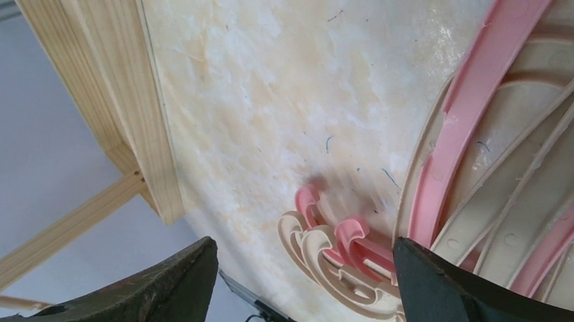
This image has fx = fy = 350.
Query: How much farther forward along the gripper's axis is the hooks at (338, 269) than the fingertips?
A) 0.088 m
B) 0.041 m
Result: B
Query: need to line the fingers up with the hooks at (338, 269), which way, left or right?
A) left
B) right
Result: B
